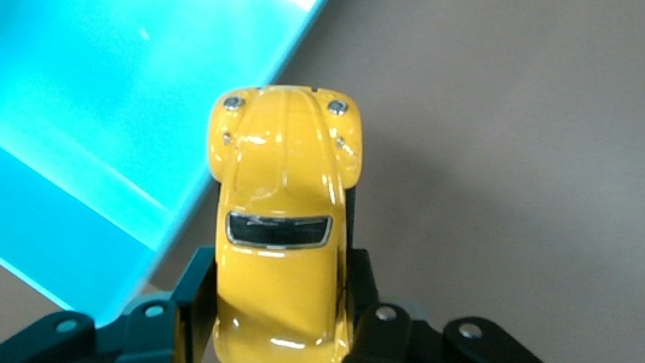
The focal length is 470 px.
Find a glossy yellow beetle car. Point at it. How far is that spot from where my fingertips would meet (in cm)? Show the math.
Where the fingertips would meet: pixel (281, 291), depth ≈ 16.4 cm
Glossy yellow beetle car: pixel (284, 144), depth ≈ 13.9 cm
Ahead = object depth − fingertip depth = 13.9 − 16.4 = -2.5 cm
Right of the fingertips ≈ 0.3 cm
Down from the fingertips ≈ -5.3 cm
Total distance = √(ahead² + right² + down²) = √((-2.5)² + 0.3² + (-5.3)²) = 5.9 cm
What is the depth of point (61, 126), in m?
0.40
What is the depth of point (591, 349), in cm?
38.5
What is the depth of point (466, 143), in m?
0.38
